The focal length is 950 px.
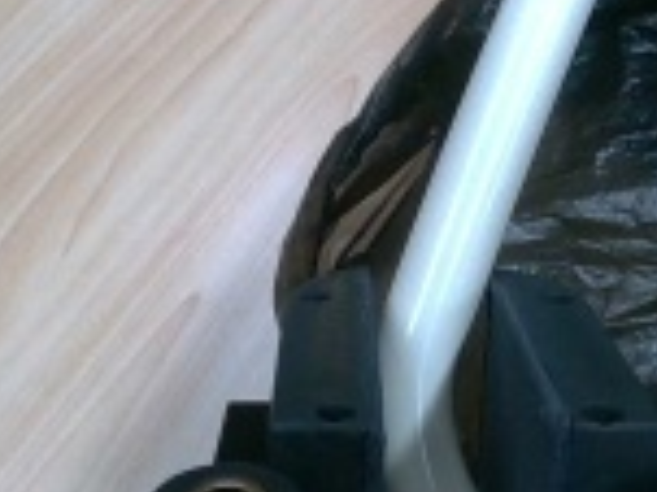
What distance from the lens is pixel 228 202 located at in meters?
0.313

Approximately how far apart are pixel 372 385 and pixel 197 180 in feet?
0.792

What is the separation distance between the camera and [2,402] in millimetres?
282

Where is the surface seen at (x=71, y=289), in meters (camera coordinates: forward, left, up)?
(0.300, 0.081, -0.014)

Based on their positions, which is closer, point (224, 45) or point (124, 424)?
point (124, 424)

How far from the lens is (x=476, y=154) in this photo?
9.8 cm

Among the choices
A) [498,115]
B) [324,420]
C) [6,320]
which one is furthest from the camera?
[6,320]

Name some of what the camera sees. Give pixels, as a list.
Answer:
- white ring [485,193]

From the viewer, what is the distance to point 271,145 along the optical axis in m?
0.324

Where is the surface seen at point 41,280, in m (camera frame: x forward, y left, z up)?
(0.303, 0.091, -0.012)

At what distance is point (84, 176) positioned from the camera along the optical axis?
1.059 feet

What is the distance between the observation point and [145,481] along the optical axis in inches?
10.46

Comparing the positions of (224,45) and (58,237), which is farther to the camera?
(224,45)

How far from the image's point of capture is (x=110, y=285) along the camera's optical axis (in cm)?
30.0

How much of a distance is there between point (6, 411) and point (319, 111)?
143 mm

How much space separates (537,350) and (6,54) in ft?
1.019

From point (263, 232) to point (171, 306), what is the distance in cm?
3.8

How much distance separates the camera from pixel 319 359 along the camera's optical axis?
0.291 feet
